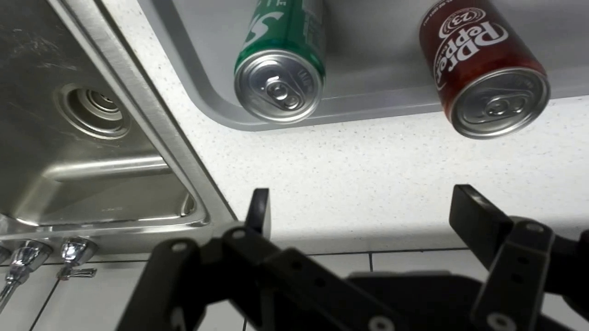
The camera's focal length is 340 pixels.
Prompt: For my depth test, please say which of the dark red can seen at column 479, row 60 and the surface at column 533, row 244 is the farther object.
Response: The dark red can seen at column 479, row 60.

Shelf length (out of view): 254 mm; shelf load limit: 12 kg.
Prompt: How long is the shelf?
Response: 254 mm

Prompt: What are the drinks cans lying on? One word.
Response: Tray

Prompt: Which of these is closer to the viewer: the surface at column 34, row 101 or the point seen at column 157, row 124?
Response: The point seen at column 157, row 124.

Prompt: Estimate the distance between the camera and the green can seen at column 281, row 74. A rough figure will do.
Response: 0.19 metres.

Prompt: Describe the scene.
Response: A green can and a dark red Dr Pepper can lie on a grey tray on a pale speckled countertop. A stainless steel sink with metal taps is on the left. Black gripper fingers reach in from the bottom of the view.

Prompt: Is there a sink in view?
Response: Yes, there is a metal sink on the left.

